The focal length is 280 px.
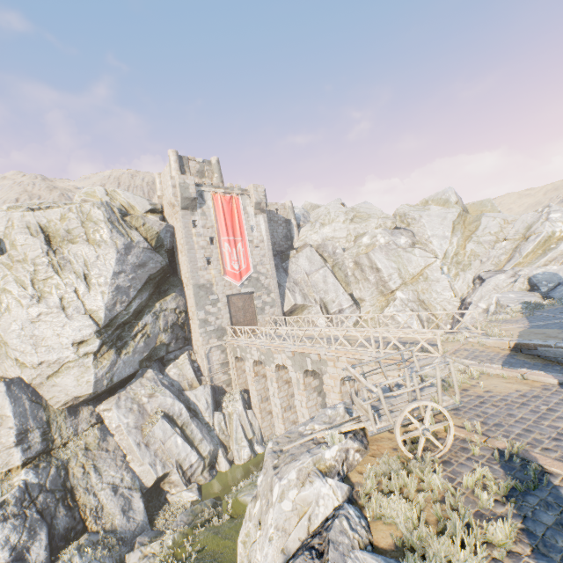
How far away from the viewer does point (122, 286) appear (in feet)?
67.6

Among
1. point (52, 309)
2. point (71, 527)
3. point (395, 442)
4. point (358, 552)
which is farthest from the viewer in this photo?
point (52, 309)

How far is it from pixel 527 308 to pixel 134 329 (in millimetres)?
27035

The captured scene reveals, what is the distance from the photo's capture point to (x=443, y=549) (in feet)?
12.0

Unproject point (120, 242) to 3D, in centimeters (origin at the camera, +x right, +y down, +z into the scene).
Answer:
(-1220, -296, 2128)

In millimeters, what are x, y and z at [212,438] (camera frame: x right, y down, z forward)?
(-5075, 11540, 20688)

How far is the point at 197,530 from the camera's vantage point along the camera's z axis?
14.1 m

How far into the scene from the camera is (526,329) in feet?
45.2

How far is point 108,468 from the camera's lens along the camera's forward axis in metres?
17.0

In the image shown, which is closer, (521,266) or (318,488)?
(318,488)

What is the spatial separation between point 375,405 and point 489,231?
102 ft

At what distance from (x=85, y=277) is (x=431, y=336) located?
2222 cm

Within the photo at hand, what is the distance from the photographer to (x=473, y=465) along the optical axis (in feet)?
17.5

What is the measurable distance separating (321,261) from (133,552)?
1087 inches

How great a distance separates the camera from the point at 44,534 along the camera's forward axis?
1345 cm

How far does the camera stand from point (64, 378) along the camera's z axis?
18.1 m

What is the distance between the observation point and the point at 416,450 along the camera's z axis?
565 cm

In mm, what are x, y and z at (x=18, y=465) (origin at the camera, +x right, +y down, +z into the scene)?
(-13788, 9677, 14781)

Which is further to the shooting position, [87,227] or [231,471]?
[87,227]

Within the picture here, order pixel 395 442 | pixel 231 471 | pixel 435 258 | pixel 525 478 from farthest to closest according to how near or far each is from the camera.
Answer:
1. pixel 435 258
2. pixel 231 471
3. pixel 395 442
4. pixel 525 478

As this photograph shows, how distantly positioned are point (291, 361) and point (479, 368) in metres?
11.1

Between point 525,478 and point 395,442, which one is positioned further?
point 395,442

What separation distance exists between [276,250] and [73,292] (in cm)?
2052
